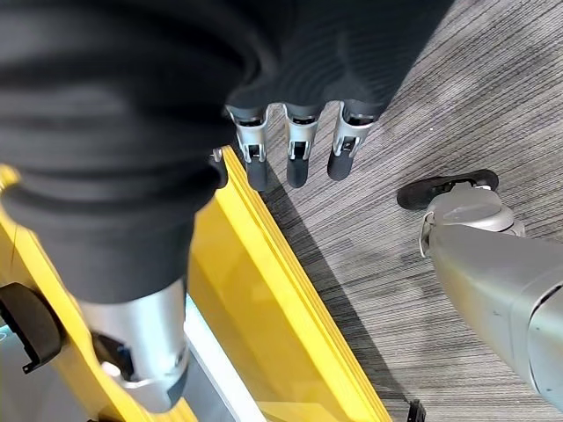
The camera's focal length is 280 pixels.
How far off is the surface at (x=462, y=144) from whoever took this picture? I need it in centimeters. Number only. 53.5
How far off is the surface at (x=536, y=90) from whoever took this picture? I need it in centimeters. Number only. 45.7
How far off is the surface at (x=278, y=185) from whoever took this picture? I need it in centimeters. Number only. 78.3
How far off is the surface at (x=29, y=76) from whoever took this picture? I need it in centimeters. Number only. 4.1
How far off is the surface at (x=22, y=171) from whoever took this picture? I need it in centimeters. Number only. 5.2
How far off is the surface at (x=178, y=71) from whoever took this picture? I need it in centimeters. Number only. 4.8
